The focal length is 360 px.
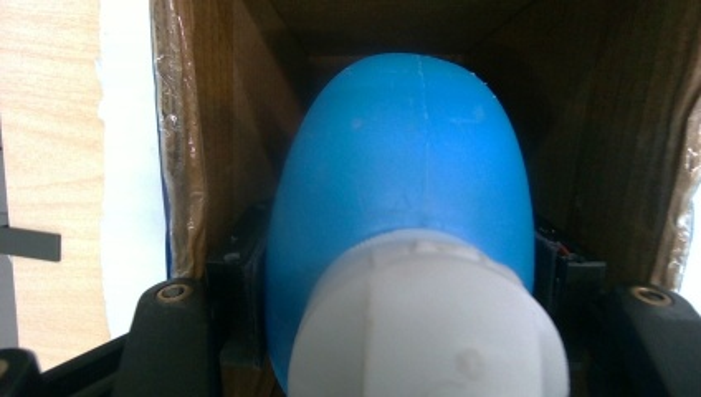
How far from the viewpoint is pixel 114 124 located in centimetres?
23.7

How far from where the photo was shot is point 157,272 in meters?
0.25

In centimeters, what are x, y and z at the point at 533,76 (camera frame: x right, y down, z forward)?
(5.5, -3.7, 10.7)

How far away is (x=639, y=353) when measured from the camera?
55 mm

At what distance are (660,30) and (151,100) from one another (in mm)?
254

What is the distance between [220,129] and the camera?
8.5cm

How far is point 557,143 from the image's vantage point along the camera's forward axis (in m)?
0.11

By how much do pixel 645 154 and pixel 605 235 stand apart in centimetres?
2.0

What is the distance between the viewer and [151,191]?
0.24 metres

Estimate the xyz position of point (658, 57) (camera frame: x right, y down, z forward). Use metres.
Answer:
(0.062, -0.028, 0.071)

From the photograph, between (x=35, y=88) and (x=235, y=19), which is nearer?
(x=235, y=19)

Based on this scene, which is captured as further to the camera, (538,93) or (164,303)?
(538,93)

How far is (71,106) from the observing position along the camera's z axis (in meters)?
0.24

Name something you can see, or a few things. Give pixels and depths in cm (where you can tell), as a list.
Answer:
- white cap (430, 323)
- blue bottle (405, 166): 7.0 cm

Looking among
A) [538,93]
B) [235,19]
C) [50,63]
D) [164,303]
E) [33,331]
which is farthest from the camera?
[33,331]

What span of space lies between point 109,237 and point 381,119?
25.3cm

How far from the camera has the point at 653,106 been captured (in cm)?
7.2

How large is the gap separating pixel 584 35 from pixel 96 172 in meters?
0.29
